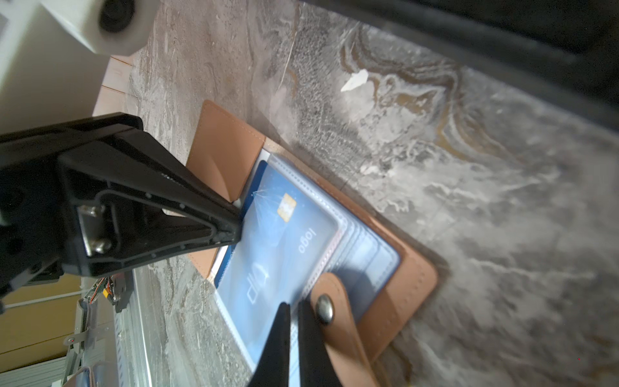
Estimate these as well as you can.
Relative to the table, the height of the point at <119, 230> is six centimetres.
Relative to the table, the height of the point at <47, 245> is nine centimetres.
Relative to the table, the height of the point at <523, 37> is three centimetres.
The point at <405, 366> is zero centimetres above the table.
